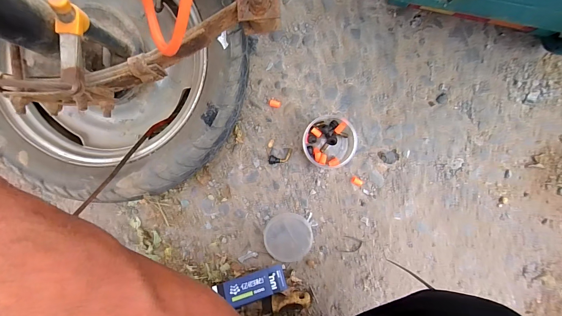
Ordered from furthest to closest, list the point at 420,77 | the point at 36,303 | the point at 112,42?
the point at 420,77
the point at 112,42
the point at 36,303

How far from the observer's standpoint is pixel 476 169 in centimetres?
49.1

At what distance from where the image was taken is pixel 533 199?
0.493 meters

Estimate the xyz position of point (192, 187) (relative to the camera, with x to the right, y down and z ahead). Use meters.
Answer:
(-0.154, 0.052, 0.503)

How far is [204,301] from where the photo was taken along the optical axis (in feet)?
0.653

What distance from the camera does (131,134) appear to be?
18.63 inches

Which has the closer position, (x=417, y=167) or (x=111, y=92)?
(x=111, y=92)

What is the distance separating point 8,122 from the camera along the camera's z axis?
43.1cm

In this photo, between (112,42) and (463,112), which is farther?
(463,112)

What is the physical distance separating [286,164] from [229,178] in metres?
0.101

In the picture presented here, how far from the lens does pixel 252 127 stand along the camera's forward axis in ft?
1.653

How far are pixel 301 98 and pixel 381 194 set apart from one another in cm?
21.4

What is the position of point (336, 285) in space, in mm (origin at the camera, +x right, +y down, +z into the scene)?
(96, 222, 506)

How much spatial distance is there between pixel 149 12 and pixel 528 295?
0.699m

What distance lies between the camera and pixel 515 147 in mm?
489

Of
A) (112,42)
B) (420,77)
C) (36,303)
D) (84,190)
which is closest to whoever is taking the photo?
(36,303)

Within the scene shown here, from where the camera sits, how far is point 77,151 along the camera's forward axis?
44.2 cm

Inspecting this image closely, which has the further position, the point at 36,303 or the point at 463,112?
the point at 463,112

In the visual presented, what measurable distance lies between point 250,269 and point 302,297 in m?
0.099

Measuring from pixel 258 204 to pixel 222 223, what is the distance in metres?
0.072

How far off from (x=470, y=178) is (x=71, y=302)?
0.548m

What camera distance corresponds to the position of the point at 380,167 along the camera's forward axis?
0.495 metres

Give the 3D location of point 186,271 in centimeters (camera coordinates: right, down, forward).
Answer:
(-16.4, 19.6, 50.4)
